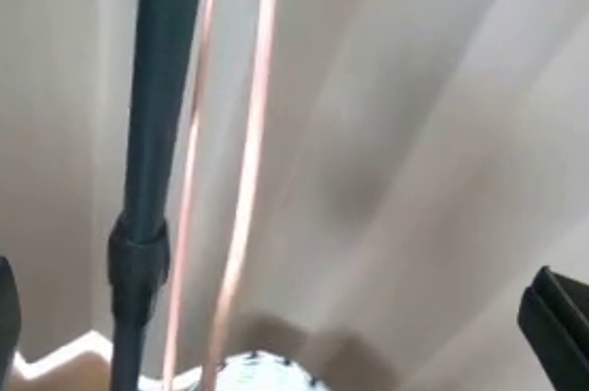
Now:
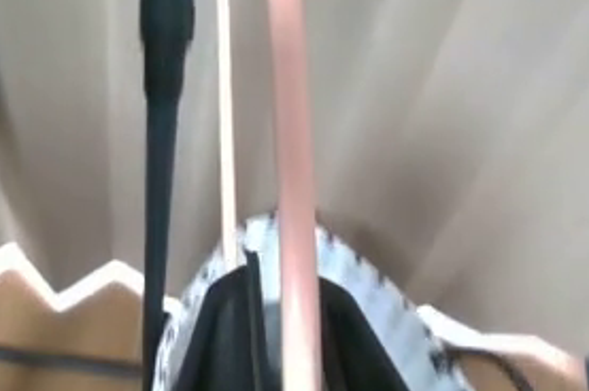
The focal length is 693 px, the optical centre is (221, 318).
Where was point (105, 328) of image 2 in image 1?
out of view
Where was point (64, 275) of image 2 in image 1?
[46, 347]
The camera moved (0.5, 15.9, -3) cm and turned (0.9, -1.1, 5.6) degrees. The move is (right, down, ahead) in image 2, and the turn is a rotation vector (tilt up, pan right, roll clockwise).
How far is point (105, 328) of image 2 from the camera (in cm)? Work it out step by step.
Match in image 1: out of view, so can't triangulate
Depth ≈ 112.4 cm
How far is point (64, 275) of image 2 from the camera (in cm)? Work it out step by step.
Match in image 1: (46, 347)
Lens distortion: small
Corrected for the turn = (46, 347) rotated by (-0.9, 1.1, -5.6) degrees = (64, 374)
Parallax in y = 374 - 275 = 99 px
Pixels from centre = 374 - 318 = 56 px
Depth = (focal length * move down - pixels from centre * move ahead) / parallax = (693 * 15.9 - 56 * (-3)) / 99 = (11018.7 - (-168)) / 99 = 11186.7 / 99 = 113.0 cm
